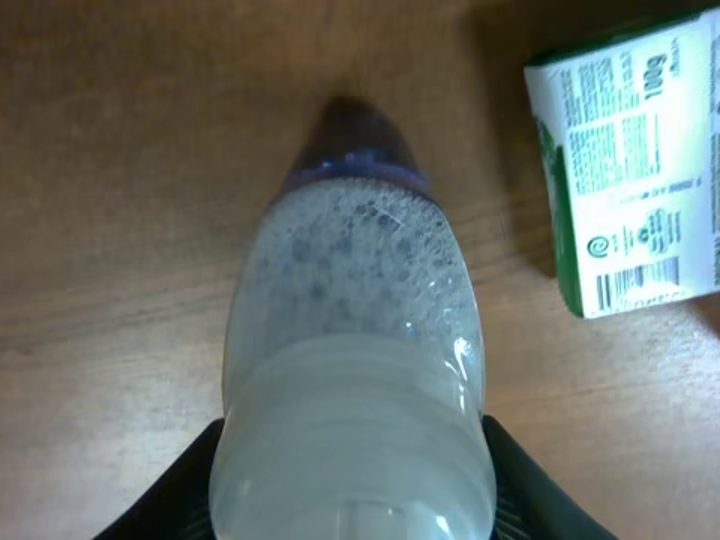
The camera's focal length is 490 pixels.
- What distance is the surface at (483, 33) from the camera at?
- Looks like 0.153 metres.
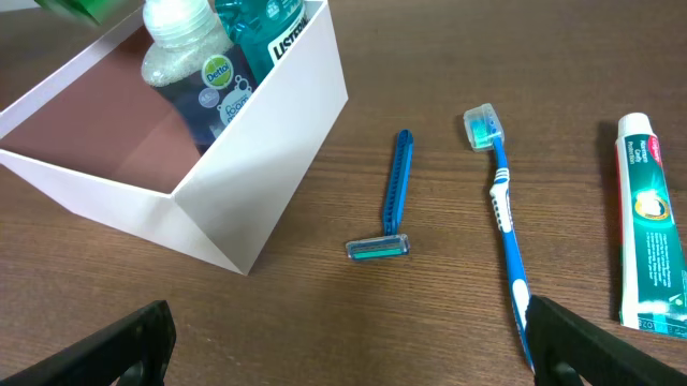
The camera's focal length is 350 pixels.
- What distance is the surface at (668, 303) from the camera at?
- Looks like 0.166 metres.
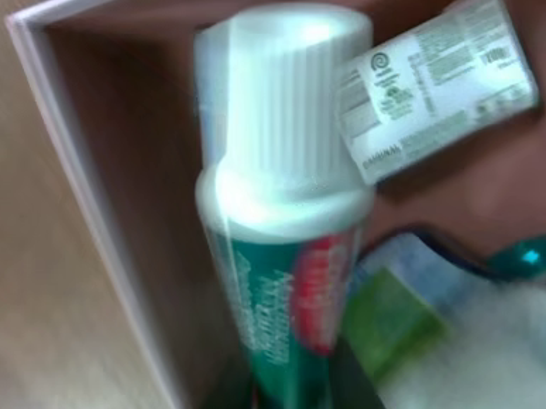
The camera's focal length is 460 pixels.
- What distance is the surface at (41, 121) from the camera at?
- Looks like 0.209 metres.
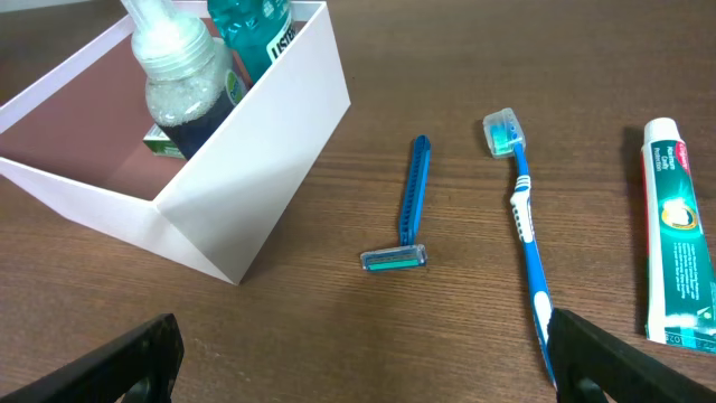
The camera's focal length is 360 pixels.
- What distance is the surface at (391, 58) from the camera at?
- Looks like 0.368 metres.
